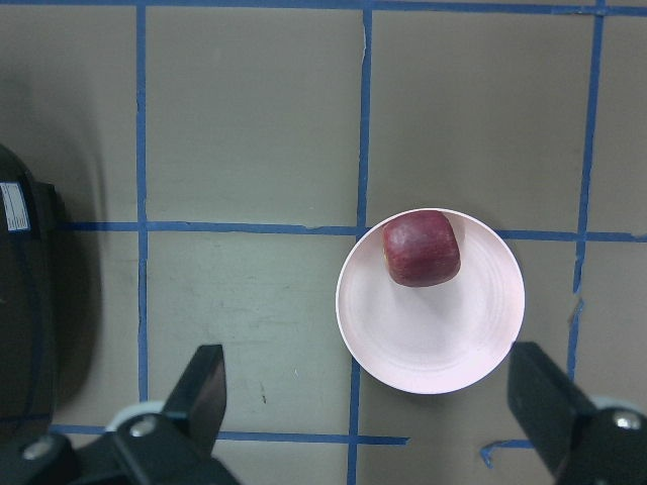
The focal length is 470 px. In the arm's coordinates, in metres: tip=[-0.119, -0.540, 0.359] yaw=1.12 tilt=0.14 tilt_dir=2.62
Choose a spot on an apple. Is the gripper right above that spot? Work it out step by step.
Apple: at (422, 249)
Where the gripper would land: (347, 256)
Gap right in the picture ≈ 0.069 m
Gap up in the picture ≈ 0.011 m
Picture right, in the arm's axes = (cos(yaw), sin(yaw)) = (cos(1.12), sin(1.12)) = (0.436, 0.900)
Picture up, in the arm's axes = (-sin(yaw), cos(yaw)) = (-0.900, 0.436)
Move = gap right × picture right + gap up × picture up = 0.069 × (0.436, 0.900) + 0.011 × (-0.900, 0.436) = (0.020, 0.067) m
Target = tip + move = (-0.119, -0.540) + (0.020, 0.067) = (-0.099, -0.473) m
Distance to move = √(0.020² + 0.067²) = 0.070 m
Lined up (within 0.02 m)? 0.070 ≥ 0.02, so no
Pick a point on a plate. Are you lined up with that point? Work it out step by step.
Plate: at (434, 344)
Where the gripper would land: (347, 256)
Gap right in the picture ≈ 0.094 m
Gap up in the picture ≈ -0.101 m
Picture right, in the arm's axes = (cos(yaw), sin(yaw)) = (cos(1.12), sin(1.12)) = (0.436, 0.900)
Picture up, in the arm's axes = (-sin(yaw), cos(yaw)) = (-0.900, 0.436)
Move = gap right × picture right + gap up × picture up = 0.094 × (0.436, 0.900) + (-0.101) × (-0.900, 0.436) = (0.132, 0.041) m
Target = tip + move = (-0.119, -0.540) + (0.132, 0.041) = (0.013, -0.499) m
Distance to move = √(0.132² + 0.041²) = 0.138 m
Lined up (within 0.02 m)? 0.138 ≥ 0.02, so no
